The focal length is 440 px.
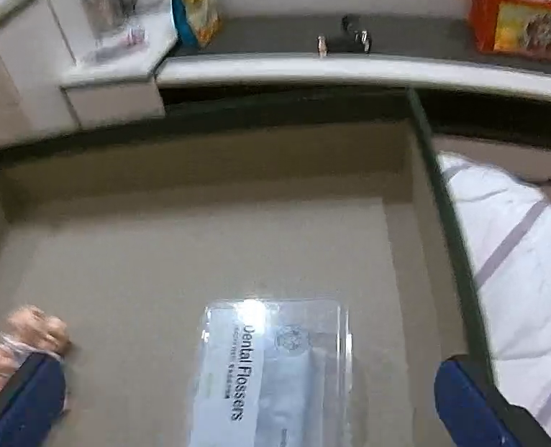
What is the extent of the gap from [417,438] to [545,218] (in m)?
0.15

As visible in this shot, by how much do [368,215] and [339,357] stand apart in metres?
0.10

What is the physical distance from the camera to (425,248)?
20.7cm

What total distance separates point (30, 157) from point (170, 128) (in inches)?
4.10

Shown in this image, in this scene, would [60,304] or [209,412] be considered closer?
[209,412]

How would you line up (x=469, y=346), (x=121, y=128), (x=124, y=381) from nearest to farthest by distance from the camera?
(x=469, y=346) < (x=124, y=381) < (x=121, y=128)

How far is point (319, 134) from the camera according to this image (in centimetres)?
24.5

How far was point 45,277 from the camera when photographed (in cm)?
24.4

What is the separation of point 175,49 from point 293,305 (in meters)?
1.14

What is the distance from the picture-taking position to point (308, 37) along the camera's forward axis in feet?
3.53

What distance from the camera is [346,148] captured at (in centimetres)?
24.8

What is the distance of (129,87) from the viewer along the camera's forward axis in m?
1.06

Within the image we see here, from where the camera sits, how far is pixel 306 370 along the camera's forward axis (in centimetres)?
15.4

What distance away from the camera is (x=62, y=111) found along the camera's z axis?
1122 millimetres

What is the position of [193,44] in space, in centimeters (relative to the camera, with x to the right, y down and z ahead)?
(-22.0, -49.1, 113.3)

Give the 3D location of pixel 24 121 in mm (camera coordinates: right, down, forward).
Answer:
(-656, -275, 1012)

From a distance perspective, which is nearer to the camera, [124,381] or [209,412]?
[209,412]

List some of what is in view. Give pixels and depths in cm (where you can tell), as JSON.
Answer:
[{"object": "figurine", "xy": [19, 348]}, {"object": "tray", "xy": [184, 230], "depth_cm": 25.2}]
